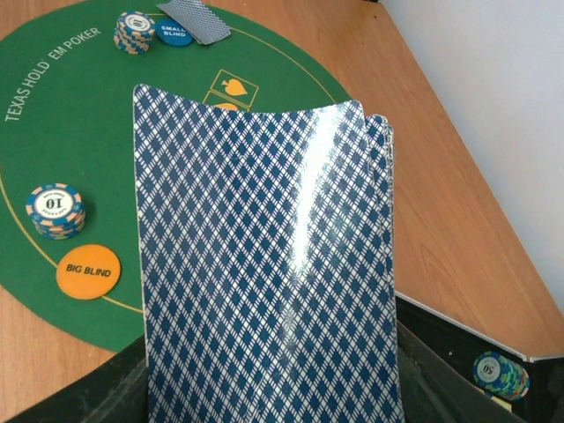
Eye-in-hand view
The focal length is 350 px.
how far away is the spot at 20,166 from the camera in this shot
0.320 meters.
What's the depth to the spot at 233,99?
0.448 meters.
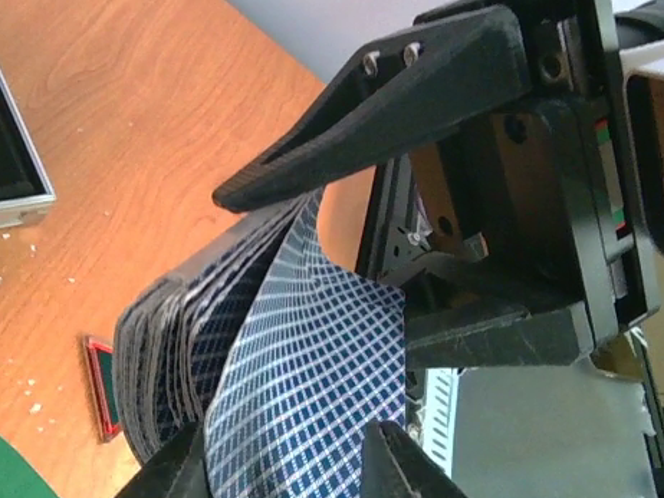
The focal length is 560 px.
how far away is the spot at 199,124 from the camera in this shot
0.515 meters.
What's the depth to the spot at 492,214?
0.182 meters.
